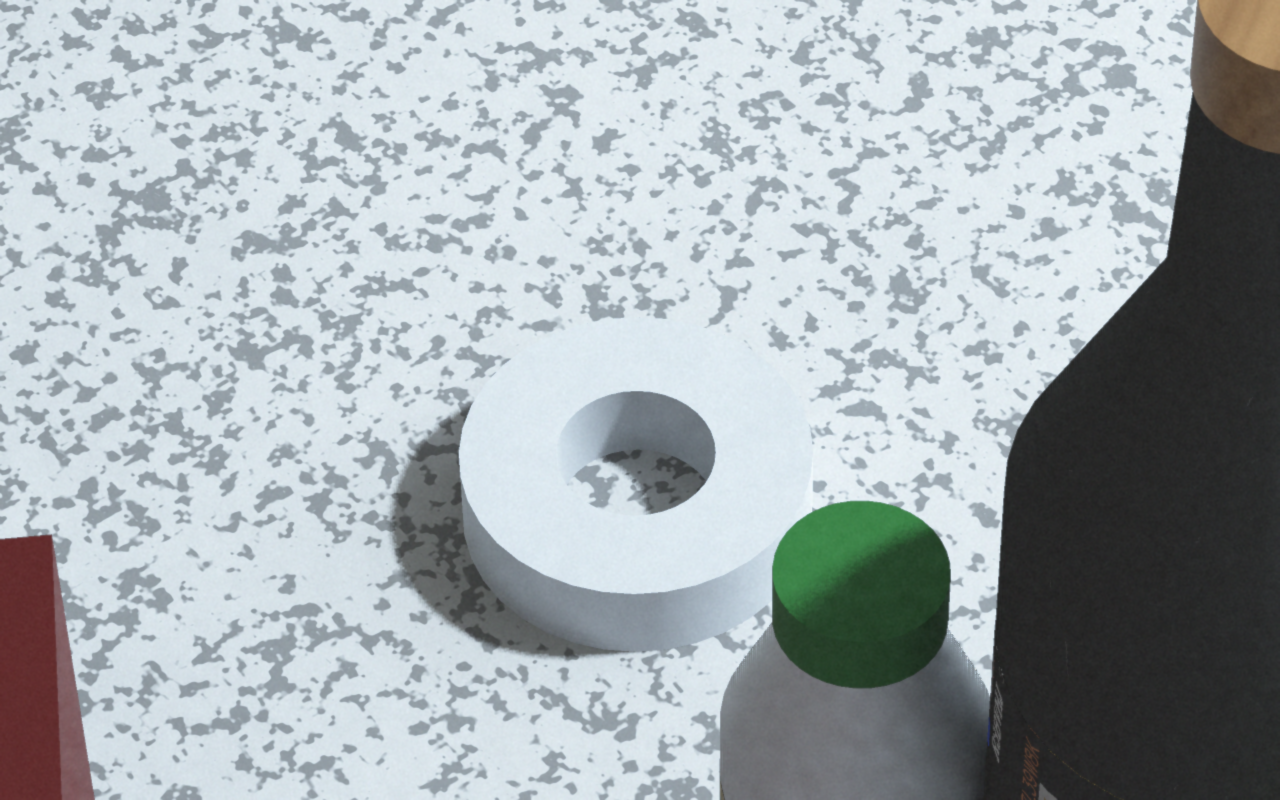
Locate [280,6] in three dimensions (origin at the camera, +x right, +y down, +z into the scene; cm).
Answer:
(-7.9, -8.7, 117.1)

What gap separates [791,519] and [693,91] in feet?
0.444

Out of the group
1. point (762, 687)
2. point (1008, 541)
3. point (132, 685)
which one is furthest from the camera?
point (132, 685)

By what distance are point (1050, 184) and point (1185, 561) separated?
1.083ft

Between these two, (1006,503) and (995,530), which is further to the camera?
(995,530)

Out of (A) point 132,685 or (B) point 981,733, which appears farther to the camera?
(A) point 132,685

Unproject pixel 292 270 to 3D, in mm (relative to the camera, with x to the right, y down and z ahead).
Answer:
(-73, -27, 1122)

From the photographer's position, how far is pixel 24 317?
3.657ft

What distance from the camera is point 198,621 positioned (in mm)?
1064

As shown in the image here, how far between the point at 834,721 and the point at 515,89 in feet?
0.946

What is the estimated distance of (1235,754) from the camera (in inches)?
32.79

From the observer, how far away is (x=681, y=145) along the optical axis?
3.750 feet

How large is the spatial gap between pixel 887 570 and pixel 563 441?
191 mm

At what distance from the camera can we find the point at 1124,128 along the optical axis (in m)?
1.144

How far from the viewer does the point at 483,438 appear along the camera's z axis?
1.068 m

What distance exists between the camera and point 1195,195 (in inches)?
30.63

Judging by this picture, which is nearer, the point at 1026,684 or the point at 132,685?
the point at 1026,684

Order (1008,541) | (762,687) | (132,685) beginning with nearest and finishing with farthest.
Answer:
(1008,541) → (762,687) → (132,685)

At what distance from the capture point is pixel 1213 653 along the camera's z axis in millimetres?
817

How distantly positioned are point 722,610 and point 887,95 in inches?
5.89

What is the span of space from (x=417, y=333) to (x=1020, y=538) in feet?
0.971

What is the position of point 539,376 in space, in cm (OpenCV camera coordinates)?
(-2.0, -0.5, 107.8)

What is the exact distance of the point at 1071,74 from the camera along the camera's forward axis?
1.154 m
